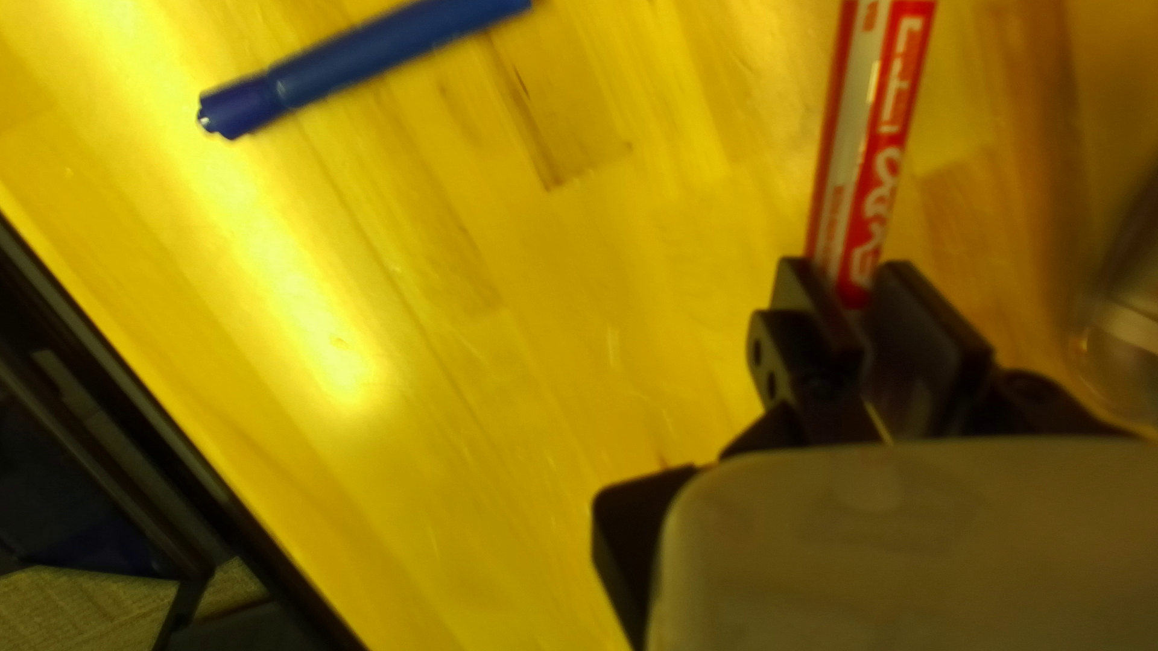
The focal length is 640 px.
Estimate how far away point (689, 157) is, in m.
0.252
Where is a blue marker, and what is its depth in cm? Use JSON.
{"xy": [344, 59], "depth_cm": 21.1}
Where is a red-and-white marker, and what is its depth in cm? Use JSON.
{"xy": [842, 220], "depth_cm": 13.9}
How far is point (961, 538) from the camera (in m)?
0.067
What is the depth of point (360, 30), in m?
0.210
